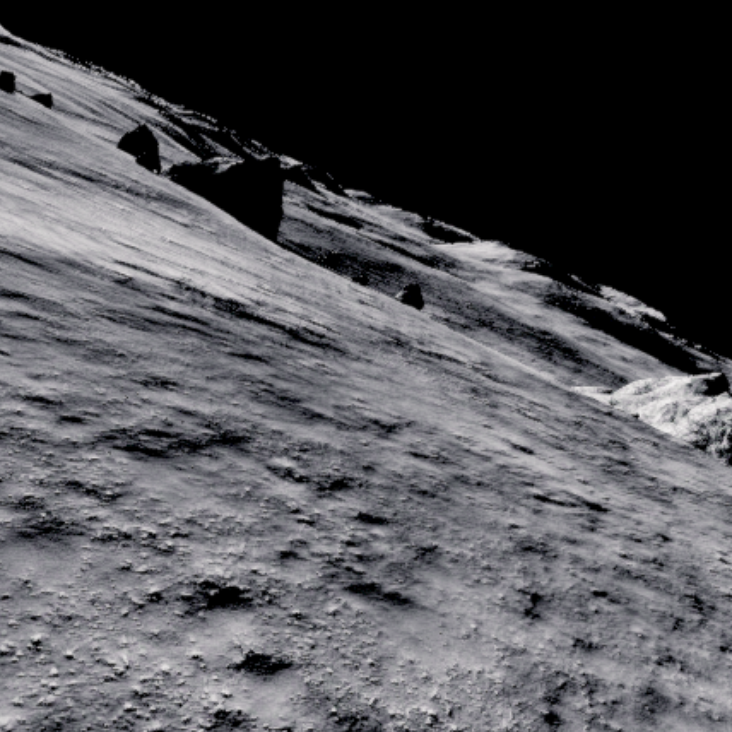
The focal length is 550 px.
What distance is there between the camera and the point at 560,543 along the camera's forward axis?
40.2ft

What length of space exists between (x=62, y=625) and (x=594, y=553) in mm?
11328

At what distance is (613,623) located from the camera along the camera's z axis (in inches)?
389

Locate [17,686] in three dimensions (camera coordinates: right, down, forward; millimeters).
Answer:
(-3015, 2777, 4392)

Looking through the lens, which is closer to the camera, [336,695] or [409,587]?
[336,695]

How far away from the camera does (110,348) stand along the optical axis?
11.6 metres

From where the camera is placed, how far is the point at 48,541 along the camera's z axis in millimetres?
6021

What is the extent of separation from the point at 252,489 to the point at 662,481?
62.5 ft

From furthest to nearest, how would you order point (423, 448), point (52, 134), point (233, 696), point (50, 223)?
point (52, 134)
point (50, 223)
point (423, 448)
point (233, 696)

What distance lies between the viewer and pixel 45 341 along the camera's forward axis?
10.6m

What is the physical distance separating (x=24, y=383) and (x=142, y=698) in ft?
20.0

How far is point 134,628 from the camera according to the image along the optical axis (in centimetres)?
543

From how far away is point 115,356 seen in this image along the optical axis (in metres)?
11.3

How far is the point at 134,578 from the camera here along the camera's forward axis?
6.04 metres

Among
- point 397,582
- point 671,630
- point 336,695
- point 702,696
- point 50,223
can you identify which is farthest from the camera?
point 50,223

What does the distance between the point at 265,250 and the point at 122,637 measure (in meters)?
29.6

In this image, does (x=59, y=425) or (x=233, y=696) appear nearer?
(x=233, y=696)

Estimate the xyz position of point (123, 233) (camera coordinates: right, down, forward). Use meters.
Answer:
(-9.58, -5.14, 21.92)

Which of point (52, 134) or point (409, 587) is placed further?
point (52, 134)

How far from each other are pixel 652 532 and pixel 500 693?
11012 millimetres

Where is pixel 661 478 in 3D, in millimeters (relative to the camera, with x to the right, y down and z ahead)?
(11943, 4622, 22250)

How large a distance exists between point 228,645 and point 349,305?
23.5 meters

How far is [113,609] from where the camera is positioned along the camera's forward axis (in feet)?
18.2
